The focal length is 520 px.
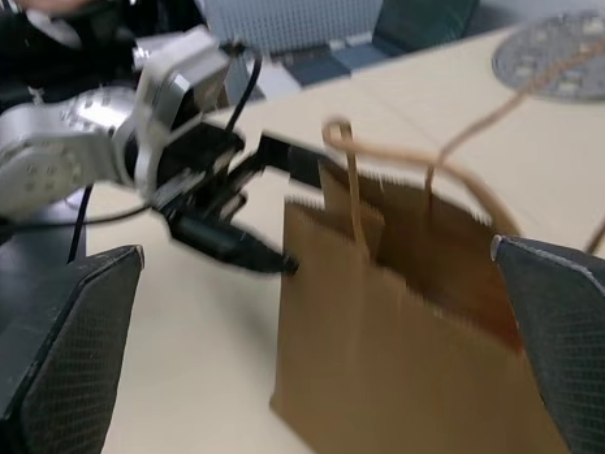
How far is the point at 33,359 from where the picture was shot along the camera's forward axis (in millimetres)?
62

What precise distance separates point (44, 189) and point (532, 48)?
687 millimetres

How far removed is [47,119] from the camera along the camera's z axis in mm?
308

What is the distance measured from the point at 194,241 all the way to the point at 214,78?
0.283 ft

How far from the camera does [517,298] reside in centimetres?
10.0

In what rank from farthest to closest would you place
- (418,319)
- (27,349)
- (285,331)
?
(285,331)
(418,319)
(27,349)

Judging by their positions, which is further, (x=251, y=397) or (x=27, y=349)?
(x=251, y=397)

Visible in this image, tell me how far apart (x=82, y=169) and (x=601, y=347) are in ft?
0.998

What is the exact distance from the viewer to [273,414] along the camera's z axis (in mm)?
350

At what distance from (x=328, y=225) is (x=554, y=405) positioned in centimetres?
16.2

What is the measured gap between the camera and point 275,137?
1.067ft

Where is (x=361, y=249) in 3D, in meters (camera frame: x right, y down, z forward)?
(0.025, 0.009, 0.227)

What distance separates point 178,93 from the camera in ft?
0.819

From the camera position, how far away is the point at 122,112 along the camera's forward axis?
1.005 ft

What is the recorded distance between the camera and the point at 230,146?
30.6 cm

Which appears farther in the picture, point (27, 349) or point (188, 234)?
point (188, 234)

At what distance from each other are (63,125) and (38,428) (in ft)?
0.928

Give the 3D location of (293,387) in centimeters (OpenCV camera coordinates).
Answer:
(-0.6, 9.6, 31.5)

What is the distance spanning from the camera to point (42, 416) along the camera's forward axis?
0.200 ft

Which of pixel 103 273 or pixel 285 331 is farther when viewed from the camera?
pixel 285 331

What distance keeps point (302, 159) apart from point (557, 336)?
238 mm

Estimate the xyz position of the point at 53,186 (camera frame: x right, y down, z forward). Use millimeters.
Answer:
(-157, -25, 314)

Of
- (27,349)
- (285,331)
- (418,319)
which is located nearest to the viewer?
(27,349)
